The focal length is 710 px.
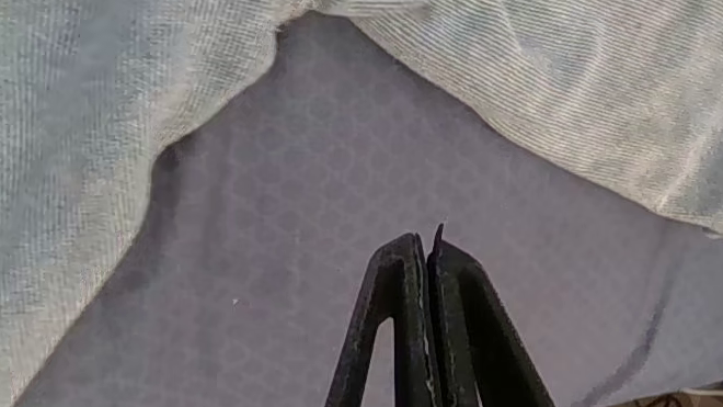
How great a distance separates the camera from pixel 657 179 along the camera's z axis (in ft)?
0.81

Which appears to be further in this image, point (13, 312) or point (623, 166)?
point (623, 166)

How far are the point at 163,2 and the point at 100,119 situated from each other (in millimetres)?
25

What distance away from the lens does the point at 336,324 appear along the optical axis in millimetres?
217

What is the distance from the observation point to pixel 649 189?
249mm

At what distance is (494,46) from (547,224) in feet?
0.24

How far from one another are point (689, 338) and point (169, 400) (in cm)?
23.6

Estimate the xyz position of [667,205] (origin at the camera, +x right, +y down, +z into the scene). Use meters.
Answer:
(0.109, 0.001, 0.257)

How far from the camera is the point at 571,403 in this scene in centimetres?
30.8

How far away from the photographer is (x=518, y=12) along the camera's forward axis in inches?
7.61

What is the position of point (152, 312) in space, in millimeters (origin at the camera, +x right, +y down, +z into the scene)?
(-54, 28, 182)

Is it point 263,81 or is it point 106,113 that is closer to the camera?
point 106,113

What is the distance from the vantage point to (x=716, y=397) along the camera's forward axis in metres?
1.35

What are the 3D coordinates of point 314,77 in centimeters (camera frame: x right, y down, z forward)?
(-1.2, -3.0, 18.1)

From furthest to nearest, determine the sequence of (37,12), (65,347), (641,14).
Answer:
(641,14), (65,347), (37,12)

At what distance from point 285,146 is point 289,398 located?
87mm

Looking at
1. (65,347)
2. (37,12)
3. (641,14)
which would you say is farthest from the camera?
(641,14)

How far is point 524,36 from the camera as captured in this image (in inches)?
7.75

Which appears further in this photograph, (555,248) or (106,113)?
(555,248)

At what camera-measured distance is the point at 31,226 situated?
14.5cm

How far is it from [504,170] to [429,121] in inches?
1.36

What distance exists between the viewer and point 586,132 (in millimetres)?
224

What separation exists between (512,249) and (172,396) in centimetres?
11.9
